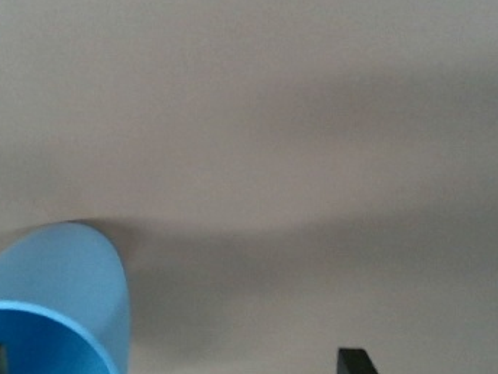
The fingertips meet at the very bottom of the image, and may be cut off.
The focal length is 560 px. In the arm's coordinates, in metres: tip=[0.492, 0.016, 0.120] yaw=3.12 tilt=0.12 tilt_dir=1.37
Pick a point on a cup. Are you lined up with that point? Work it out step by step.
Cup: pixel (51, 299)
Going straight down, the gripper lands at: (195, 213)
Gap right in the image ~ -0.047 m
Gap up in the image ~ 0.001 m
Image right, in the arm's axes = (cos(yaw), sin(yaw)) = (cos(3.12), sin(3.12)) = (-1.000, 0.022)
Image up, in the arm's axes = (-sin(yaw), cos(yaw)) = (-0.022, -1.000)
Move = gap right * image right + gap up * image up = -0.047 * (-1.000, 0.022) + 0.001 * (-0.022, -1.000) = (0.047, -0.002) m
New position = tip + move = (0.492, 0.016) + (0.047, -0.002) = (0.539, 0.014) m
Length of the move = sqrt(0.047**2 + (-0.002)**2) = 0.047 m
Lined up (within 0.02 m)? 0.047 >= 0.02, so no
